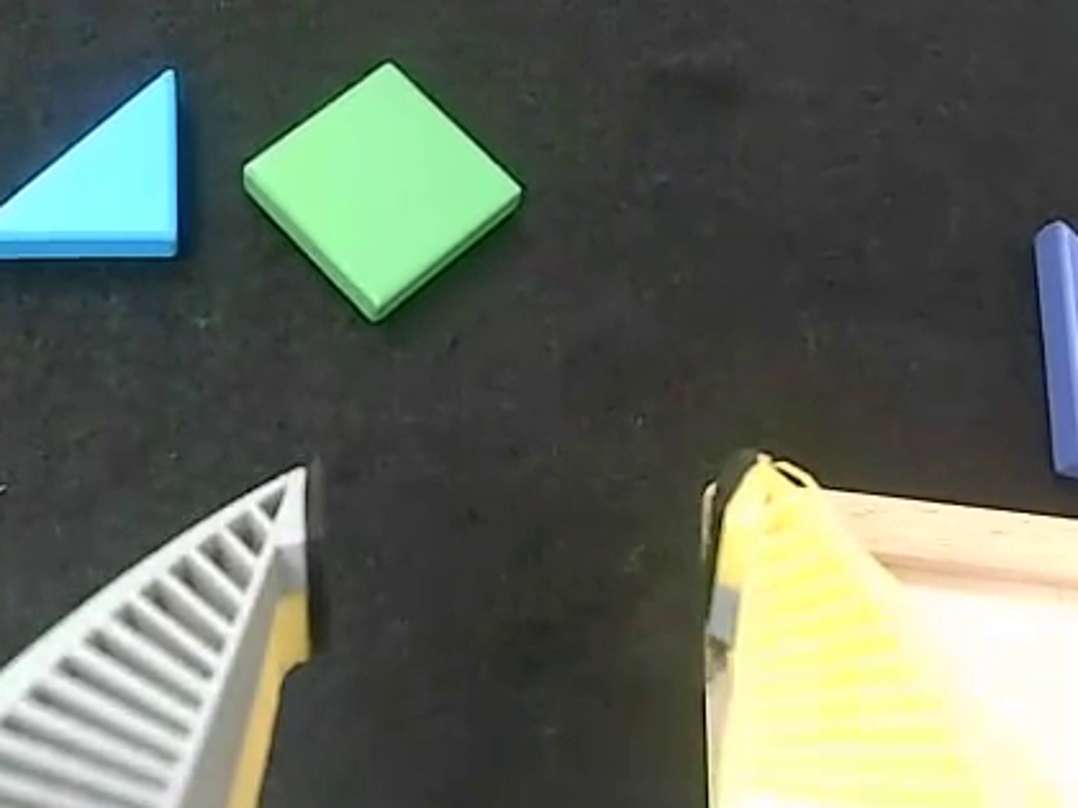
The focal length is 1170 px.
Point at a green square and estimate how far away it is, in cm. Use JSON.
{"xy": [378, 185], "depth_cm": 19.9}
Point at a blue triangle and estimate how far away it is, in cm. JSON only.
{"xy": [96, 185], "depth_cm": 19.5}
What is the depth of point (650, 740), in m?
0.18
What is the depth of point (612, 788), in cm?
17.6
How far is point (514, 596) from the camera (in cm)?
18.5
